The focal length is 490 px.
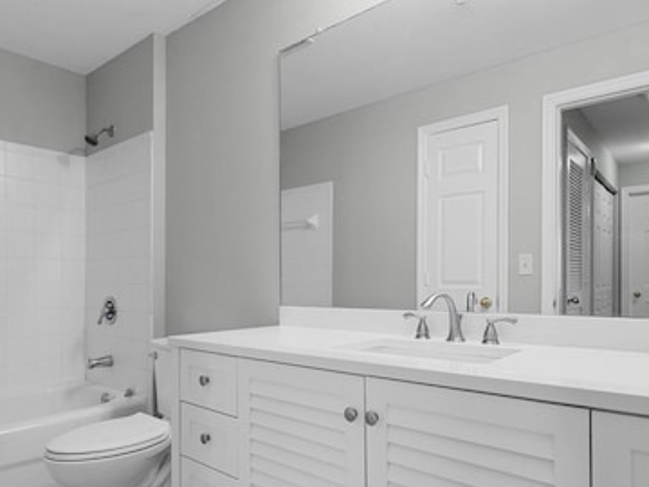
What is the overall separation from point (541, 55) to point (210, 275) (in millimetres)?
1553

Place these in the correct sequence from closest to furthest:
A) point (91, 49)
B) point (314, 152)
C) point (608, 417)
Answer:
point (608, 417) → point (314, 152) → point (91, 49)

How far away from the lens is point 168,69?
2.57 m

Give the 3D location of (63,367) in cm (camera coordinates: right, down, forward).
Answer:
(-158, 75, 278)

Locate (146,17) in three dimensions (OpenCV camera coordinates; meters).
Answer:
(-0.88, -1.09, 2.42)

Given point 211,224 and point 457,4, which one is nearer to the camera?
point 457,4

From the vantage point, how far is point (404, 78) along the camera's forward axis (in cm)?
169

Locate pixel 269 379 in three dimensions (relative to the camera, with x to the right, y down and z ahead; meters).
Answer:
(-0.15, 0.36, 1.24)

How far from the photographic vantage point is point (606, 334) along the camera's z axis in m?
1.28

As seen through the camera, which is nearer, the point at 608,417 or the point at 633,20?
the point at 608,417

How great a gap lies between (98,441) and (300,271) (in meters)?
0.99

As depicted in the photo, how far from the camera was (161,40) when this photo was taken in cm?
259

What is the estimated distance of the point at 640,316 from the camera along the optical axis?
126cm

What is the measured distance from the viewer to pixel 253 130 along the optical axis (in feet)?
7.00

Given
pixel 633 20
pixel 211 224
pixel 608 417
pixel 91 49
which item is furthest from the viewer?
pixel 91 49

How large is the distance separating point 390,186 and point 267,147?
0.64 meters

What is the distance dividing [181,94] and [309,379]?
72.0 inches

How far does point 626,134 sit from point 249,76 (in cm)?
145

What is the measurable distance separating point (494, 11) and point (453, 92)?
241 mm

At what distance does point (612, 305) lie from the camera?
50.8 inches

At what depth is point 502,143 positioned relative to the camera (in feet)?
4.81

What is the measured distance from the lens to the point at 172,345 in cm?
149

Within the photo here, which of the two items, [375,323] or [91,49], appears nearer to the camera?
[375,323]
